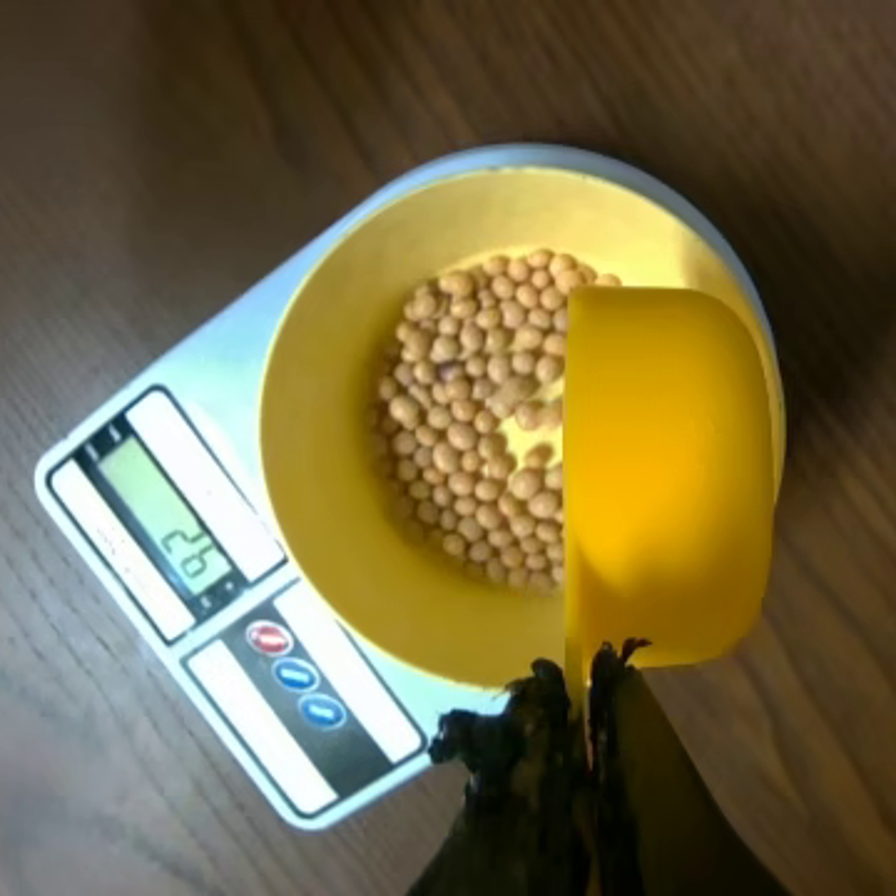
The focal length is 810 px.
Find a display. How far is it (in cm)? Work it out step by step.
Location: (172, 526)
Endpoints: (114, 451), (212, 582)
Span in pixels = √((212 − 114)² + (582 − 451)²) = 164 px
Actual span ≈ 5.1 cm
Depth = focal length × actual span ÷ span in pixels = 810 × 5.1 ÷ 164 = 25.2 cm
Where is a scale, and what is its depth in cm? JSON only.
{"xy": [322, 713], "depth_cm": 25.8}
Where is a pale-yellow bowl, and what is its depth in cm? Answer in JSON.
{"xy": [459, 625], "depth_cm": 20.6}
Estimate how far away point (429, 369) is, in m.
0.213
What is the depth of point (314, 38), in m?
0.255
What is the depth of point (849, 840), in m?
0.278
